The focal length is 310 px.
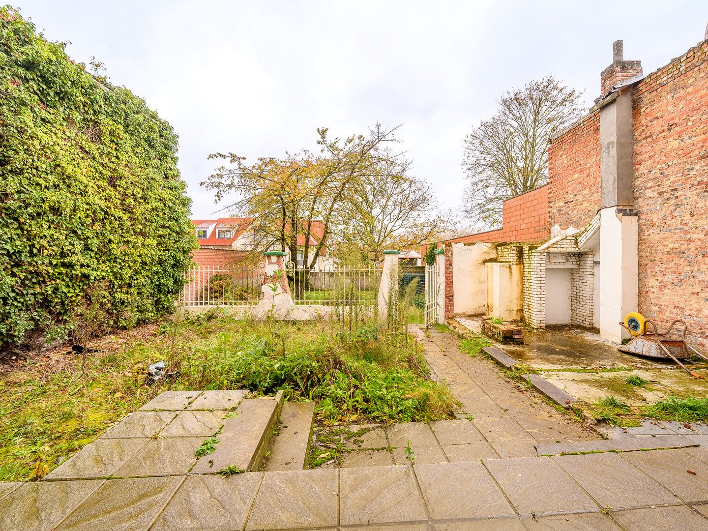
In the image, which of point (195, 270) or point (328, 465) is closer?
point (328, 465)

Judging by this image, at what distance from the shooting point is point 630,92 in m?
5.98

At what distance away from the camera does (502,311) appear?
25.4 feet

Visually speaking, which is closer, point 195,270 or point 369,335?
point 369,335

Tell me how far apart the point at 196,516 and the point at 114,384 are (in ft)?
10.1

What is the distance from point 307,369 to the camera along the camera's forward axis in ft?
12.1

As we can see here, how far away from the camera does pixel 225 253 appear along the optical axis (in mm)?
12049

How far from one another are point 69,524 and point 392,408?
2554mm

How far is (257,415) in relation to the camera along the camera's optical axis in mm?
2641

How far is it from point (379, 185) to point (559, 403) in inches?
483

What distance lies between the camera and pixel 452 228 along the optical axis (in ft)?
56.1

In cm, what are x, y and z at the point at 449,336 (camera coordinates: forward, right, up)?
(714, 229, -166)

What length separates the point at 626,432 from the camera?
2898mm

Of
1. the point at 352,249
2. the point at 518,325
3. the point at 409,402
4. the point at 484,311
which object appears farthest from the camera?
the point at 484,311

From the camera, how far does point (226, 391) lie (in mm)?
3187

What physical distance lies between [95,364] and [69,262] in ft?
6.13

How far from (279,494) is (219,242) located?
3049 cm

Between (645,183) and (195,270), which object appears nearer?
(645,183)

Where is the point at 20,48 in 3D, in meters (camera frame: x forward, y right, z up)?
(4.68, -4.80, 3.14)

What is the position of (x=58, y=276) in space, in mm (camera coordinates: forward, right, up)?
(5130, -4694, -165)

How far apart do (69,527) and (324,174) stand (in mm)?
9451

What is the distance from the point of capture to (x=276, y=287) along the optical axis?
4.40 meters

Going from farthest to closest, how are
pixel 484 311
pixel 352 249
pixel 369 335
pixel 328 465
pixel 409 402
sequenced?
1. pixel 484 311
2. pixel 352 249
3. pixel 369 335
4. pixel 409 402
5. pixel 328 465
